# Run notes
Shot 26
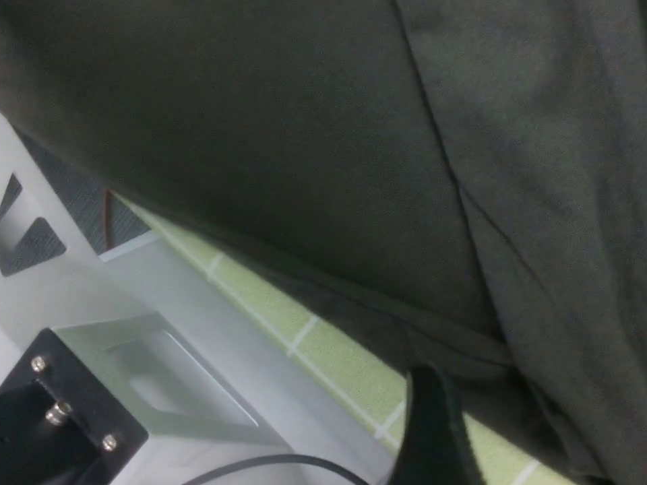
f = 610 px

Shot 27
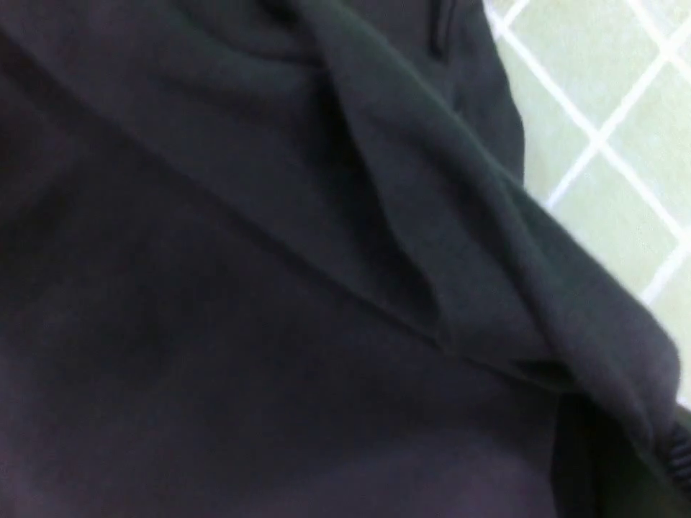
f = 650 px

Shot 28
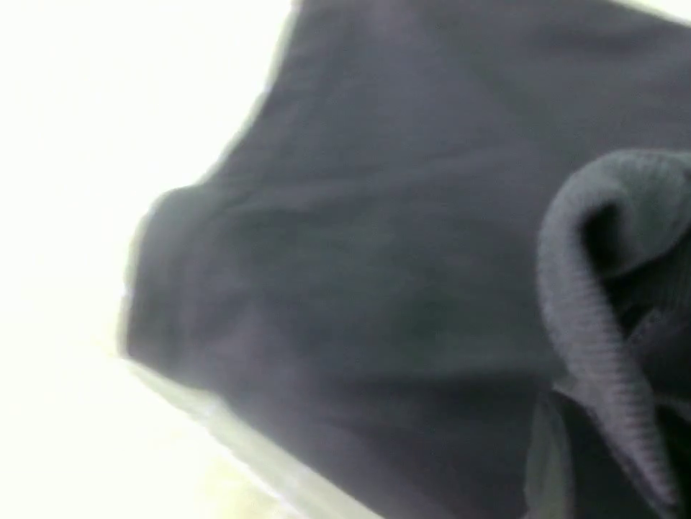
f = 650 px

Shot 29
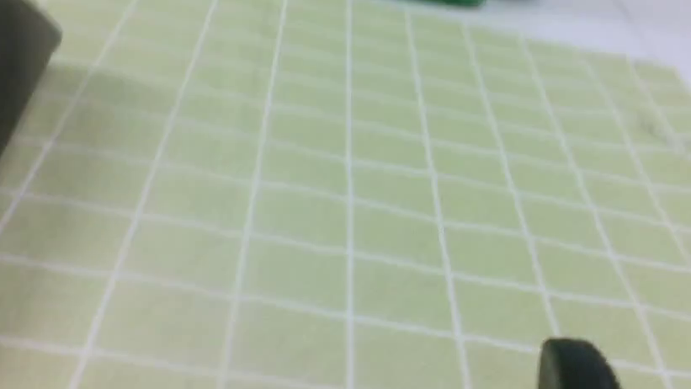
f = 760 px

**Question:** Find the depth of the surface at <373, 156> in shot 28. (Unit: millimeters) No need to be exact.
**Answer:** 298 mm from the camera.

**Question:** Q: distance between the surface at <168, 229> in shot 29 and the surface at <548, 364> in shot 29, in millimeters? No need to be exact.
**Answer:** Approximately 267 mm.

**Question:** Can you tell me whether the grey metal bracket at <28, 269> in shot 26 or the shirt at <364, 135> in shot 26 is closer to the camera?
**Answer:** That's the shirt.

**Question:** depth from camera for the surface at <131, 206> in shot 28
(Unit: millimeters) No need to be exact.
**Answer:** Roughly 324 mm.

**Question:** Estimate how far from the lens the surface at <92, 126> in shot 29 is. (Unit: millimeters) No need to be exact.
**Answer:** I'd estimate 395 mm.

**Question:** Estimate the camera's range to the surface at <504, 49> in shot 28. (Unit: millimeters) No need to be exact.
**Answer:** That's 272 mm.

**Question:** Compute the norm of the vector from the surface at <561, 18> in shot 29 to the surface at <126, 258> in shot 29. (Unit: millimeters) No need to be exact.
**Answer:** roughly 497 mm

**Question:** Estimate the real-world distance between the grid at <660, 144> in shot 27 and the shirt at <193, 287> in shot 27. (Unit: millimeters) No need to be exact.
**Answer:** Somewhere around 150 mm.

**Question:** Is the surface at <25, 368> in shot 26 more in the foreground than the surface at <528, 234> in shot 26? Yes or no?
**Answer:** no

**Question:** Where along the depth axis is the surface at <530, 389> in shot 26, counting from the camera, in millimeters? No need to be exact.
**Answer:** Estimated at 220 mm.

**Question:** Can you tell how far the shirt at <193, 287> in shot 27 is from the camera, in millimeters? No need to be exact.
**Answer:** Roughly 167 mm from the viewpoint.

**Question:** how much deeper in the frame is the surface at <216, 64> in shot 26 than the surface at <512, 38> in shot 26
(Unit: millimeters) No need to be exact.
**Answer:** The gap is 40 mm.

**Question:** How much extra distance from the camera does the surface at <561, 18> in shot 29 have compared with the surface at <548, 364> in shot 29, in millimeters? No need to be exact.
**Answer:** by 584 mm

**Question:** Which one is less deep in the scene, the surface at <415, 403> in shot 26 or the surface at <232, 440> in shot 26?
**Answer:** That would be the surface at <415, 403> in shot 26.

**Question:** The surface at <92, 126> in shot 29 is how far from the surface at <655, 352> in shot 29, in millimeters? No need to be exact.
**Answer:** They're about 297 mm apart.

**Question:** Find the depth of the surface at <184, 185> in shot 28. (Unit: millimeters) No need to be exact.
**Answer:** Somewhere near 308 mm.

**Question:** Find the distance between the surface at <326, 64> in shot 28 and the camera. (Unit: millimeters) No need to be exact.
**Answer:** The camera is 302 mm from the surface at <326, 64> in shot 28.

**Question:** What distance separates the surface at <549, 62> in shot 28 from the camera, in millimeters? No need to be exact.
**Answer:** Looks like 266 mm.

